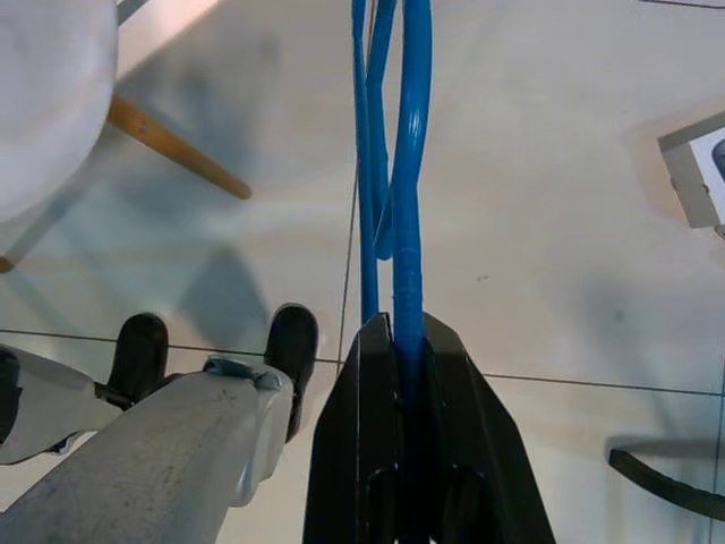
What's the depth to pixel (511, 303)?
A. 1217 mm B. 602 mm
B
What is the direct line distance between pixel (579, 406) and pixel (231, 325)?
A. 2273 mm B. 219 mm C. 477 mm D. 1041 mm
C
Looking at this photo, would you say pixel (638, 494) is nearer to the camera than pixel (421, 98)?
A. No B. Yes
A
